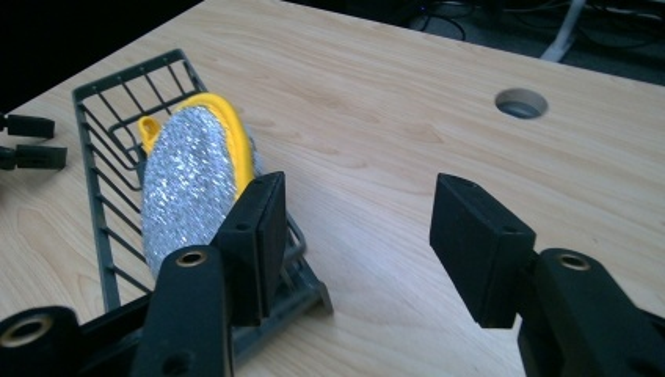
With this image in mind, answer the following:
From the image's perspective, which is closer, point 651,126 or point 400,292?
point 400,292

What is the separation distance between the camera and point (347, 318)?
0.767ft

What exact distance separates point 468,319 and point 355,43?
1.208ft

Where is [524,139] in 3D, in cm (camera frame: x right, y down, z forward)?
(17.9, -4.6, 31.6)

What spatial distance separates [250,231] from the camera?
0.073 m

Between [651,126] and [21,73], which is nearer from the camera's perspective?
[651,126]

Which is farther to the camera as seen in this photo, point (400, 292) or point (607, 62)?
point (607, 62)

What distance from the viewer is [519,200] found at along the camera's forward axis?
0.902 ft

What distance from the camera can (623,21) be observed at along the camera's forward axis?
1.500 m

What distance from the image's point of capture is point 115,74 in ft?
0.895

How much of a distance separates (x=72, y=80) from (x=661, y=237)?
2.219 feet

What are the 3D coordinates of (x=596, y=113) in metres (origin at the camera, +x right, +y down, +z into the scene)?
(0.254, -0.071, 0.325)

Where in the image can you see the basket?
[118, 87]

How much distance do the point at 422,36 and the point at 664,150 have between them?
11.06 inches

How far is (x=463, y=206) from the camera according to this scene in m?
0.087

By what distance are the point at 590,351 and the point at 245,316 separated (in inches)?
2.51

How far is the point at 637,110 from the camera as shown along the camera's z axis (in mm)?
322

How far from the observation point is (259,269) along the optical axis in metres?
0.076
